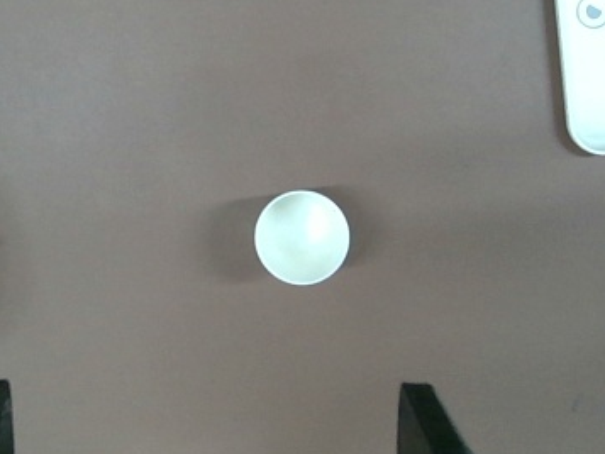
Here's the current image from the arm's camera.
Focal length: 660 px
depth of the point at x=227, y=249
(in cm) 61.9
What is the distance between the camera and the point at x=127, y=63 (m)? 0.582
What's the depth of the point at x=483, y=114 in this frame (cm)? 62.0
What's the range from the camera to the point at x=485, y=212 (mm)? 636
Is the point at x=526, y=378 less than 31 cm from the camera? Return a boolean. false
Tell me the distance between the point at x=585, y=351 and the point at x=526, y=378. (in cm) 6.3
